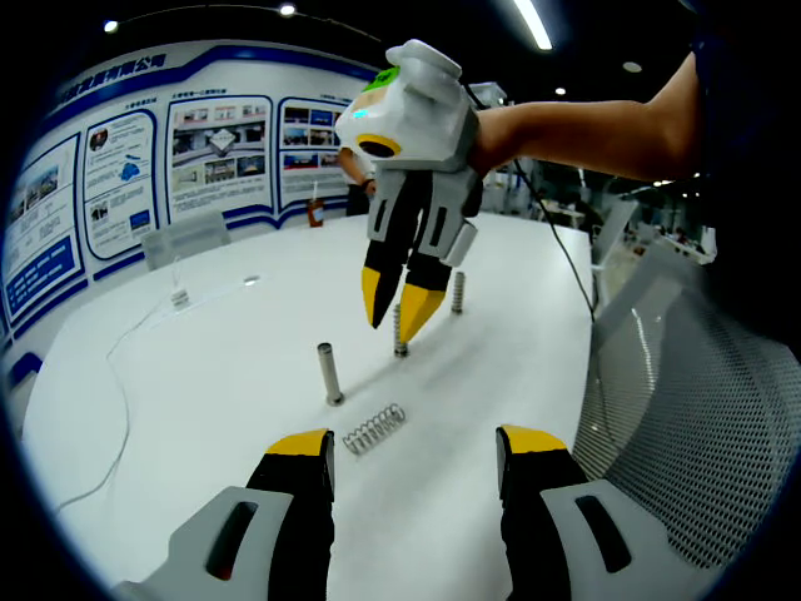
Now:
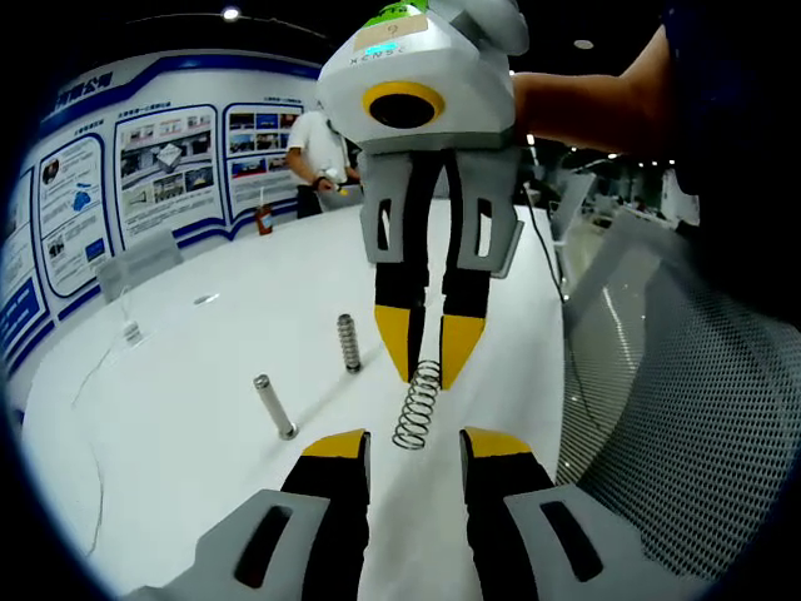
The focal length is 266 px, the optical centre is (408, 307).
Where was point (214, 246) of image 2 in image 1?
[262, 231]
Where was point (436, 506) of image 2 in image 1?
[462, 480]
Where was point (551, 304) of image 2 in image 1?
[582, 322]
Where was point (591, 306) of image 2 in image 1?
[619, 327]
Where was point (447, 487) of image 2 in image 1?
[474, 465]
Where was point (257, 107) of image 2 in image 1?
[312, 103]
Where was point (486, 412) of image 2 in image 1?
[517, 410]
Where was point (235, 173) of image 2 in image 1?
[287, 165]
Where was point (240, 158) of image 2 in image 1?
[293, 151]
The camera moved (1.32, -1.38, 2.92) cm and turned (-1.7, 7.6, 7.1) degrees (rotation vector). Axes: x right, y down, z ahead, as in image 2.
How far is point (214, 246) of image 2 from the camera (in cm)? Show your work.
Match in image 1: (262, 231)
Lens distortion: too large to triangulate
Depth ≈ 177.9 cm
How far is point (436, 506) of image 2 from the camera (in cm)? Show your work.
Match in image 1: (462, 480)
Lens distortion: too large to triangulate
Depth ≈ 13.0 cm
